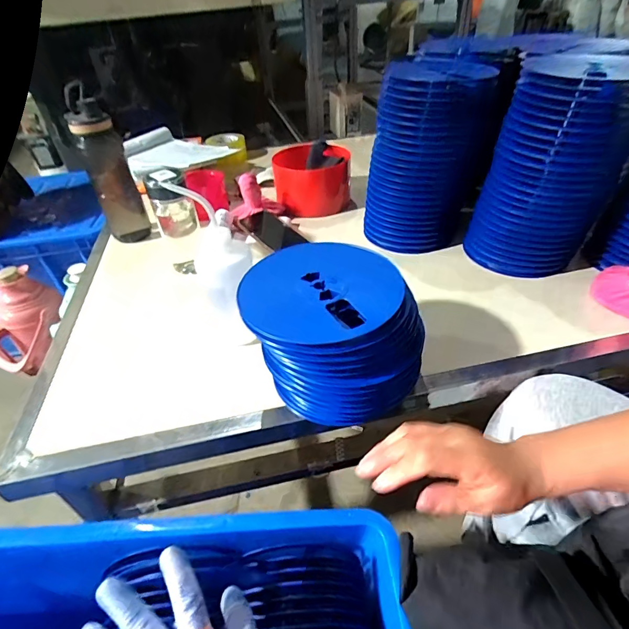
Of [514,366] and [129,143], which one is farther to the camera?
[129,143]

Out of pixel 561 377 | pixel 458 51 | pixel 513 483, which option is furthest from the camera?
pixel 458 51

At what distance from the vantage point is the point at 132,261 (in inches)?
30.65

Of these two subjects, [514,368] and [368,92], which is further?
[368,92]

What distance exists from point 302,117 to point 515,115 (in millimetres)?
2107

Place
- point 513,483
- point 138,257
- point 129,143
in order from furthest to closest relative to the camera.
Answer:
point 129,143, point 138,257, point 513,483

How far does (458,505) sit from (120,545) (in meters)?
0.338

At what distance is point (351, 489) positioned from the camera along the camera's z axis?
2.788 ft

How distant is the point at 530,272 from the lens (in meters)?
0.622

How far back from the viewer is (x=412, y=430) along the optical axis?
13.37 inches

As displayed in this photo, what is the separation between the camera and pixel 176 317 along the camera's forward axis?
2.203ft

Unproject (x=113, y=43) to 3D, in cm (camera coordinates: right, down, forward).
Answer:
(-68.0, -91.8, 132.0)

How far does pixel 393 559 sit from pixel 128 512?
14.36 inches

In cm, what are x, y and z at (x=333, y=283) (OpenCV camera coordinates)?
(2.1, -3.4, 42.3)

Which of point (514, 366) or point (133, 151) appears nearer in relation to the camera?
point (514, 366)

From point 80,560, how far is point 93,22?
59.71 inches

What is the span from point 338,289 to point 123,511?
436 mm

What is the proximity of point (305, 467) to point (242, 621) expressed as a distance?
0.817 ft

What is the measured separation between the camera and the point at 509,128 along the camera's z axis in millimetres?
549

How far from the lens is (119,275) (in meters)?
0.782

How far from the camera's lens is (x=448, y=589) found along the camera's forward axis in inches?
14.02

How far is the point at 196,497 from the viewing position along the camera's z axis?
22.18 inches

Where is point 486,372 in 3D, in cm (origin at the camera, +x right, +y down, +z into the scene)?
(21.9, 7.4, 49.5)
